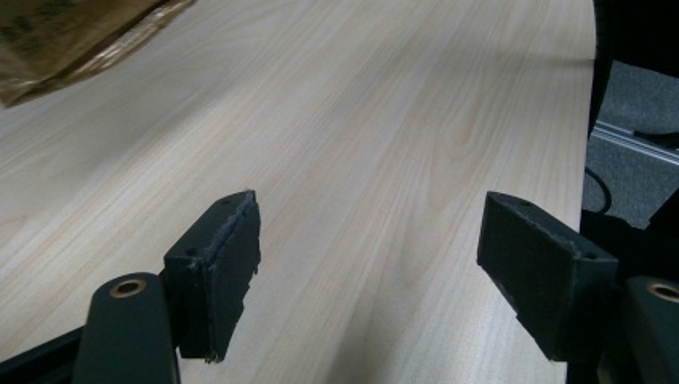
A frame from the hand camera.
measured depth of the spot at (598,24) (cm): 29
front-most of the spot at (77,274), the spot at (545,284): spot at (545,284)
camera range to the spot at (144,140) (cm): 19
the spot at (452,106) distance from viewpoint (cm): 22
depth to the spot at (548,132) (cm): 21
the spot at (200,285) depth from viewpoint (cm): 7
